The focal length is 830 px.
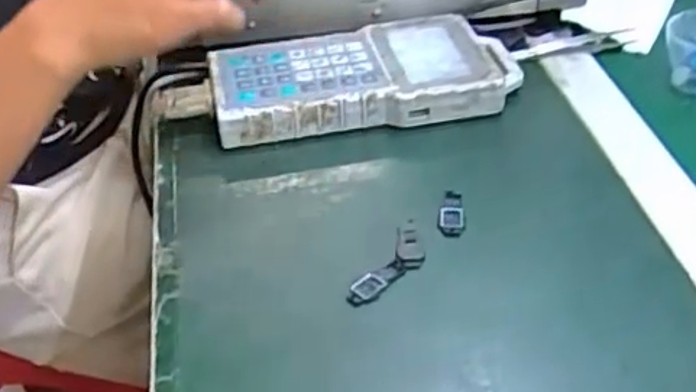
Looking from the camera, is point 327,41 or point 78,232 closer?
point 327,41

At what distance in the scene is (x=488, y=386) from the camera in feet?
1.383

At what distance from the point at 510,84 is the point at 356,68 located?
0.112 meters

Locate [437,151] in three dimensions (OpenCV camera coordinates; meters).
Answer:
(0.060, -0.030, 0.565)

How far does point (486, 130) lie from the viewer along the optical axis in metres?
0.582

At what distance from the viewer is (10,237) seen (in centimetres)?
73.3

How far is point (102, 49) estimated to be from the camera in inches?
18.74

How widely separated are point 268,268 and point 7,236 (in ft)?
1.181

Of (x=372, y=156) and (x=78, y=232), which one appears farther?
(x=78, y=232)

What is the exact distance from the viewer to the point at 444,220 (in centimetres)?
50.9

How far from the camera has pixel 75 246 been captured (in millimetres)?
767

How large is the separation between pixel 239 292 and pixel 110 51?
15.8 cm

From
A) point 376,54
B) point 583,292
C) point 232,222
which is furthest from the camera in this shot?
point 376,54

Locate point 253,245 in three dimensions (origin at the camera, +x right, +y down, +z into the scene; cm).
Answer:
(-5.6, 2.9, 49.6)

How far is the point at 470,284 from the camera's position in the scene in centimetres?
47.8

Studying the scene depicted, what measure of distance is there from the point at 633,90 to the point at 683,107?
0.130ft

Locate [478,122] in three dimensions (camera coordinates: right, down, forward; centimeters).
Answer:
(9.1, -5.2, 58.9)

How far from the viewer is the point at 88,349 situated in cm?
76.0

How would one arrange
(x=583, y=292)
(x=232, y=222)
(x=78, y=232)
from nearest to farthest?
1. (x=583, y=292)
2. (x=232, y=222)
3. (x=78, y=232)

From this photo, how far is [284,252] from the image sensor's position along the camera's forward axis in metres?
0.489

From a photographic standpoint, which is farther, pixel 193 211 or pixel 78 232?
pixel 78 232

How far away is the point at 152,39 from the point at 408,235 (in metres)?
0.187

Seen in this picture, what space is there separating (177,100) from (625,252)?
1.030 ft
